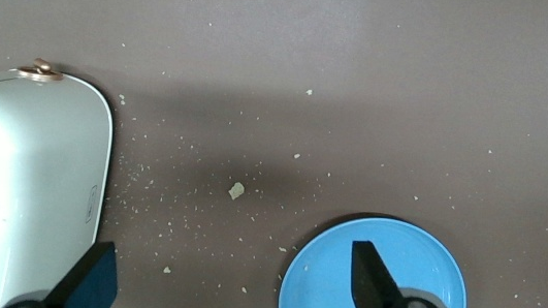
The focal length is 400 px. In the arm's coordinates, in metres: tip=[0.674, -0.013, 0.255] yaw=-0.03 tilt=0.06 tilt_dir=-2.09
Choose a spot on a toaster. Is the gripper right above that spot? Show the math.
Toaster: at (20, 140)
Going straight down, the gripper lands at: (258, 121)
Error right in the image: about -0.159 m
Error up in the image: about 0.019 m (measured in the arm's xy plane; from this camera angle, the point appears below the landing spot)
Image right, in the arm's axes = (cos(yaw), sin(yaw)) = (cos(-0.03), sin(-0.03)) = (1.000, -0.030)
Image up, in the arm's axes = (-sin(yaw), cos(yaw)) = (0.030, 1.000)
Move = error right * image right + error up * image up = -0.159 * (1.000, -0.030) + 0.019 * (0.030, 1.000) = (-0.158, 0.024) m
Goal = tip + move = (0.674, -0.013) + (-0.158, 0.024) = (0.516, 0.011) m
Distance to move = sqrt((-0.158)^2 + 0.024^2) = 0.160 m
Lined up (within 0.02 m)? 0.160 >= 0.02, so no
